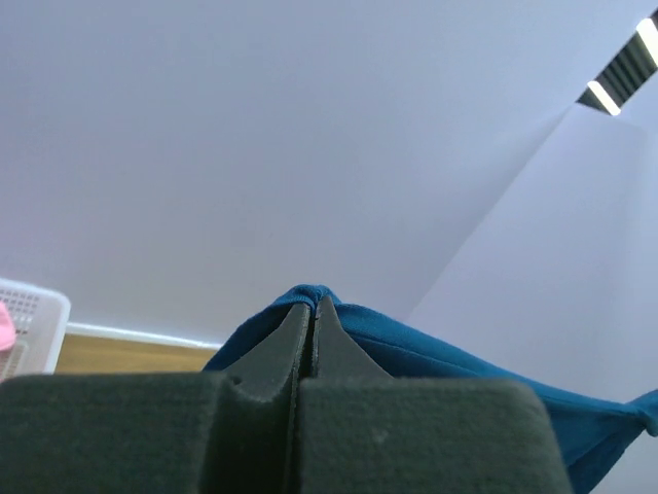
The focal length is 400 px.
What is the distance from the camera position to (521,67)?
871 millimetres

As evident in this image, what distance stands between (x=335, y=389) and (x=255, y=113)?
750 mm

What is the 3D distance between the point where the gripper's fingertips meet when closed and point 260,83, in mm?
639

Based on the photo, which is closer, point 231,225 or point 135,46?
point 135,46

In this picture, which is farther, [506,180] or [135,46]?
[506,180]

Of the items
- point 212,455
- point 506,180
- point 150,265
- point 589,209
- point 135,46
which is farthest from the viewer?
point 506,180

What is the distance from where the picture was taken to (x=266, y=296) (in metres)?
0.983

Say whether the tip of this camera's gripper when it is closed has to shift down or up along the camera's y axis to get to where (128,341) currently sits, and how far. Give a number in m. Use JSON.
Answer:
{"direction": "down", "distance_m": 0.175}

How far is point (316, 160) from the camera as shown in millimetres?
821

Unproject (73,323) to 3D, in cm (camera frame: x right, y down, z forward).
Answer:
(-53.3, 14.8, 82.3)

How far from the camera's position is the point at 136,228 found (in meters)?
0.762

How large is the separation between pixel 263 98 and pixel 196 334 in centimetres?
57.8

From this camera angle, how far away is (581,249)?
2.951 ft

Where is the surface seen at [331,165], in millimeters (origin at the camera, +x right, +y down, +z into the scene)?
(0, -181, 840)

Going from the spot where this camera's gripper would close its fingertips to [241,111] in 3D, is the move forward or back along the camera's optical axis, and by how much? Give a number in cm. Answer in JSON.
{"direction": "forward", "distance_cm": 56.2}

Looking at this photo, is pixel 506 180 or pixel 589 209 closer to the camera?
pixel 589 209

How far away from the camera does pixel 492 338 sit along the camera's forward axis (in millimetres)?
1008

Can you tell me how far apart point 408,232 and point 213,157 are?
52.5 cm

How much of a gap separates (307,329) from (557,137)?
1098 mm

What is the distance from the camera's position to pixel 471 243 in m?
1.122

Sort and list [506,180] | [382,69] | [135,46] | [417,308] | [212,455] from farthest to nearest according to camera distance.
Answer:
[417,308] > [506,180] > [382,69] > [135,46] > [212,455]

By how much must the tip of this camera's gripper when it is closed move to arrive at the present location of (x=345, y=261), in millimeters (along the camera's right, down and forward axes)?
(42, 6, 865)

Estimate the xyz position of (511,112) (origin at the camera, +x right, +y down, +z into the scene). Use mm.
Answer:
(419, -324, 932)

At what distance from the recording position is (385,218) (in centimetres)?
98.1

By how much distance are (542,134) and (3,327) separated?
1216 mm

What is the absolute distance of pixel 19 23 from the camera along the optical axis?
1.764 feet

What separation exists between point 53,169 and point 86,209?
0.084 metres
